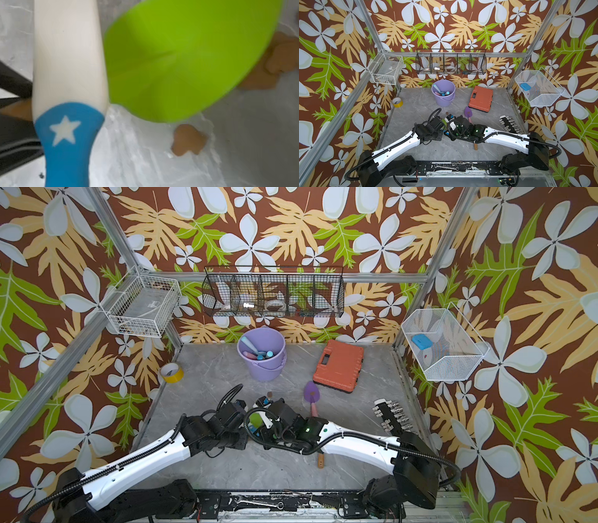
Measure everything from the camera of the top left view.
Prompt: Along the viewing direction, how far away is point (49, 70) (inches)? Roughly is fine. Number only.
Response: 4

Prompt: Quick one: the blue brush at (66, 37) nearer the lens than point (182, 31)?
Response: yes

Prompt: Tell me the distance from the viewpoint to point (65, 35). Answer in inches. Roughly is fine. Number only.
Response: 5

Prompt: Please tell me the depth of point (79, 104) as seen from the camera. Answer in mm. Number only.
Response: 106

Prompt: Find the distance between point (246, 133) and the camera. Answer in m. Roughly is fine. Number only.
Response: 0.24

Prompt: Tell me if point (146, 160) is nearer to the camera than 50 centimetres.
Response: yes

